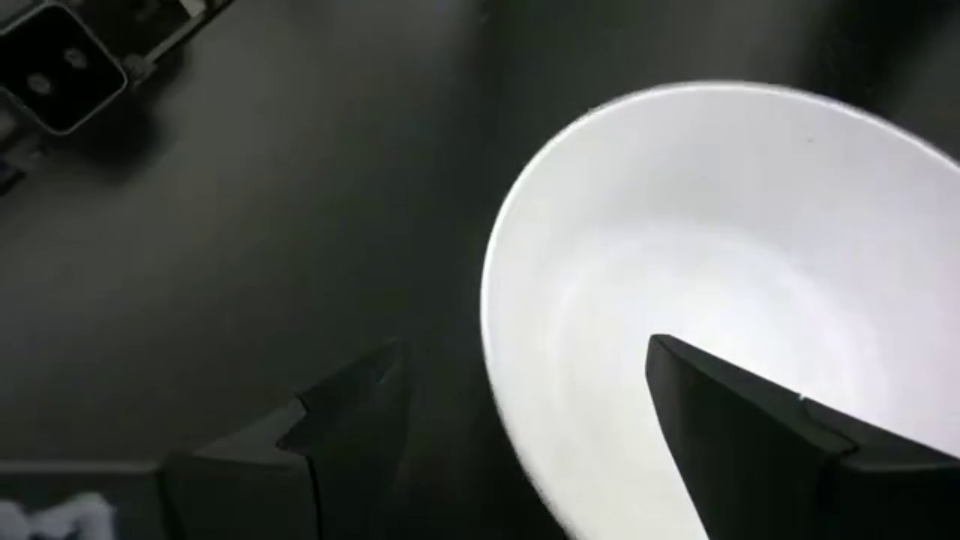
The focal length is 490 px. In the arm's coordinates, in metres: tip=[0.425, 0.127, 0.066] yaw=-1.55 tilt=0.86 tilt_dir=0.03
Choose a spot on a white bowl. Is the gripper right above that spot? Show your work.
White bowl: pixel (728, 218)
Where the gripper would land: (514, 414)
Gap right in the picture ~ 0.079 m
Gap up in the picture ~ 0.067 m
Picture right, in the arm's axes = (cos(yaw), sin(yaw)) = (cos(-1.55), sin(-1.55)) = (0.021, -1.000)
Picture up, in the arm's axes = (-sin(yaw), cos(yaw)) = (1.000, 0.021)
Move = gap right * picture right + gap up * picture up = 0.079 * (0.021, -1.000) + 0.067 * (1.000, 0.021) = (0.069, -0.078) m
Goal = tip + move = (0.425, 0.127) + (0.069, -0.078) = (0.494, 0.049) m
Length of the move = sqrt(0.069**2 + (-0.078)**2) = 0.104 m
Lined up (within 0.02 m)? 0.104 >= 0.02, so no
